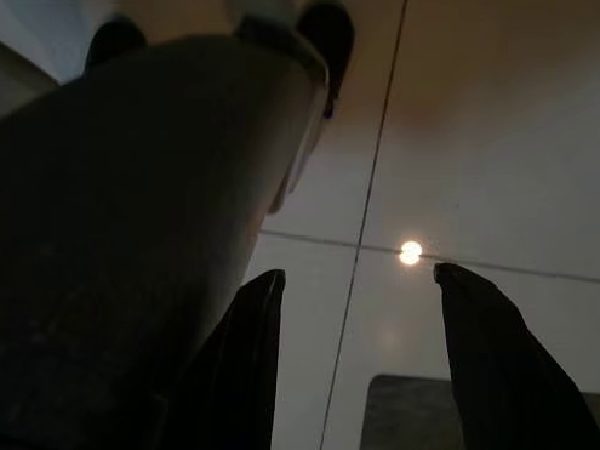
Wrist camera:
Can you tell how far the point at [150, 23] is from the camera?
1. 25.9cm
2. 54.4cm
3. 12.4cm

2. 54.4cm

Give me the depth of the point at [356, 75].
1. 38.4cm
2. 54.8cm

2. 54.8cm

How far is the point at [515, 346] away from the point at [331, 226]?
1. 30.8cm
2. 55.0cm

2. 55.0cm

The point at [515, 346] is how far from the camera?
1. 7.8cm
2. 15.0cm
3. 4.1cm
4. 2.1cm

1. 7.8cm

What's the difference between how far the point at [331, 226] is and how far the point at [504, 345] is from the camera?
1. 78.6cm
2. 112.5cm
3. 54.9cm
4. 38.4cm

3. 54.9cm

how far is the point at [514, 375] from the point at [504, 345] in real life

0.6cm

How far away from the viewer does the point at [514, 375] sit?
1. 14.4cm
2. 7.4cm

2. 7.4cm

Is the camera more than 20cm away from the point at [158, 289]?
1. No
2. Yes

1. No

